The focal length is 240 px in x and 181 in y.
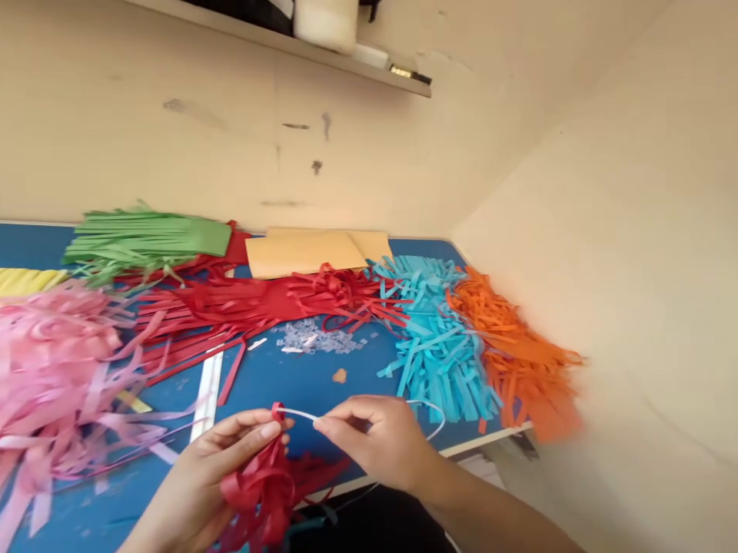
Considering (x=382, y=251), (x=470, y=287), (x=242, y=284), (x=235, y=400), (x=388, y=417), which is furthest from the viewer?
(x=382, y=251)

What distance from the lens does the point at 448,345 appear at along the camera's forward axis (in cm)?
45.0

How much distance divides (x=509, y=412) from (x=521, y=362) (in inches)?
4.49

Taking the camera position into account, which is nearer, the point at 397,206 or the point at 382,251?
the point at 397,206

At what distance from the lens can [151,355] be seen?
1.139 ft

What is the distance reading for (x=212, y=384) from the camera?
1.126ft

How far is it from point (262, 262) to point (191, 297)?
0.461 feet

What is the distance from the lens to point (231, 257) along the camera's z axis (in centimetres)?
49.2

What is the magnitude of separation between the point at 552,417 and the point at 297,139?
80.5 cm

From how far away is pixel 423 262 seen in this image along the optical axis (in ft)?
2.072

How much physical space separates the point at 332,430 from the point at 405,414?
68 millimetres

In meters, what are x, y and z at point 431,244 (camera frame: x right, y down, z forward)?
(0.191, -0.129, 0.737)

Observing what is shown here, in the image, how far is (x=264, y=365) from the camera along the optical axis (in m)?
0.373

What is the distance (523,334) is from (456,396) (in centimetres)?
22.3

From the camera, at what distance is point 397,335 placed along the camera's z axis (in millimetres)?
457

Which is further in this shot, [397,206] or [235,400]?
[397,206]

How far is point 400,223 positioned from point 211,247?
430mm

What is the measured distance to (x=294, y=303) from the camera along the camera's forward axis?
1.492ft

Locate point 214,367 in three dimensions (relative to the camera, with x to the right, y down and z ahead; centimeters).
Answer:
(-22.2, 17.5, 35.8)

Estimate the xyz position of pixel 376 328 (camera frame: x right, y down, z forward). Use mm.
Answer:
(15, 132, 462)

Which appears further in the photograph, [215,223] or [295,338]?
[215,223]

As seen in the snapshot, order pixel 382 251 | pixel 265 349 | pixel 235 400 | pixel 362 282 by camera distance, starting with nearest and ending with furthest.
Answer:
pixel 235 400 → pixel 265 349 → pixel 362 282 → pixel 382 251

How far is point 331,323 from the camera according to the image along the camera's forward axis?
1.469 feet
